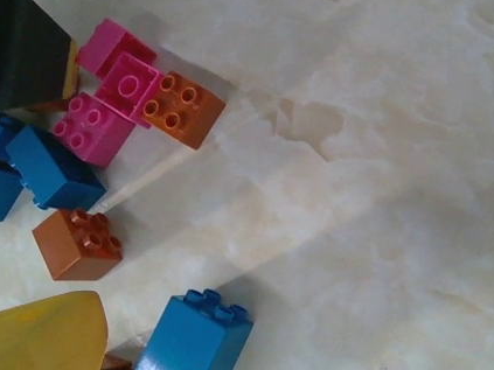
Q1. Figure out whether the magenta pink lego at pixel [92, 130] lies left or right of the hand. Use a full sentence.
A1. In this image, the magenta pink lego at pixel [92, 130] sits on the gripper's left.

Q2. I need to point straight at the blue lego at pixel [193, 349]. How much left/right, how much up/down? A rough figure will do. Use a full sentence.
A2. To point right at the blue lego at pixel [193, 349], I need to shift 0.05 m to the left and 0.09 m down.

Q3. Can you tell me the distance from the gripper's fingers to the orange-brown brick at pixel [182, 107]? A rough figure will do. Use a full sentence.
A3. Measured from the fingertips, the orange-brown brick at pixel [182, 107] is 0.18 m away.

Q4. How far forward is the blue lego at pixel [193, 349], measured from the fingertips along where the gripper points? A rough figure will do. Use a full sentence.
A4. Along where the gripper points, the separation between its tips and the blue lego at pixel [193, 349] is 0.07 m.

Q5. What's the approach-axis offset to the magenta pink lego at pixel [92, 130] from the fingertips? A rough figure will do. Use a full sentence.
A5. To be level with the magenta pink lego at pixel [92, 130], the gripper must still advance 0.17 m.

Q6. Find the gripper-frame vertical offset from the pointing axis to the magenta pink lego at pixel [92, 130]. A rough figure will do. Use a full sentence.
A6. In the gripper's own frame, the vertical correction needed to align with the magenta pink lego at pixel [92, 130] is 0.03 m down.

